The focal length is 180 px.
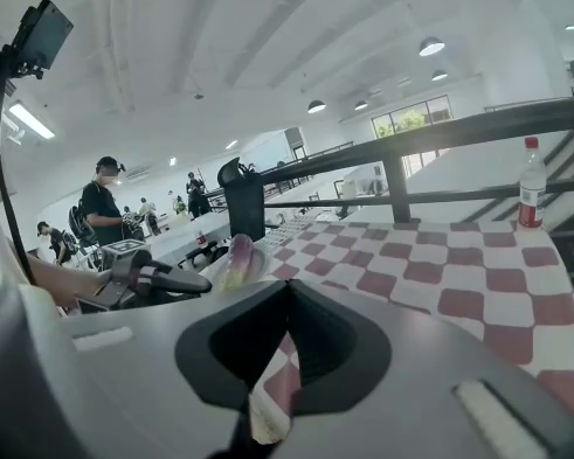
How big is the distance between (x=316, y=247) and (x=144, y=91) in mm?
4774

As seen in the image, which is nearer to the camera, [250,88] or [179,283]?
[179,283]

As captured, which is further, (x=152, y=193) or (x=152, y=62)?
(x=152, y=193)

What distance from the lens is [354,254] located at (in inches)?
21.02

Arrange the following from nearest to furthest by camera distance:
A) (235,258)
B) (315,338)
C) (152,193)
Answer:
(315,338)
(235,258)
(152,193)

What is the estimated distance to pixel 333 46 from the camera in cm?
275.2

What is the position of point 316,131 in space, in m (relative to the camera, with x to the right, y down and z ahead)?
(0.987, -3.264, 5.276)

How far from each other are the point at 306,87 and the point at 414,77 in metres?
3.448

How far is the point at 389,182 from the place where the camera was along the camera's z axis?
610 millimetres

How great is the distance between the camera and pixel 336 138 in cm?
541.9

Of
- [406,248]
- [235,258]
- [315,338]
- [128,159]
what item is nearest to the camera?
[315,338]

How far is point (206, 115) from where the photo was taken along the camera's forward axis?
391.0 centimetres

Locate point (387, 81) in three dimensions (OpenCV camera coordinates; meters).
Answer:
(3.265, -4.606, 3.932)

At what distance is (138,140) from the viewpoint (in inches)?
141.22

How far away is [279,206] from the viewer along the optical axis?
4.177 feet

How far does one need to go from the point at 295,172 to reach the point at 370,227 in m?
0.497

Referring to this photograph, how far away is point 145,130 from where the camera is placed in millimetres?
3464

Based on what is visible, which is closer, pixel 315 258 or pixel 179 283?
pixel 179 283

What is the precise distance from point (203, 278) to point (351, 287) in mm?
329

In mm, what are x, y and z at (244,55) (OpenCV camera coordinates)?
(-963, -3726, 2667)

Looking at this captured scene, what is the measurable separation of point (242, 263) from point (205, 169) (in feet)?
19.398

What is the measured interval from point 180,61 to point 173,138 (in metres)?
2.245

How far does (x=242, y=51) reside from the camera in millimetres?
2545
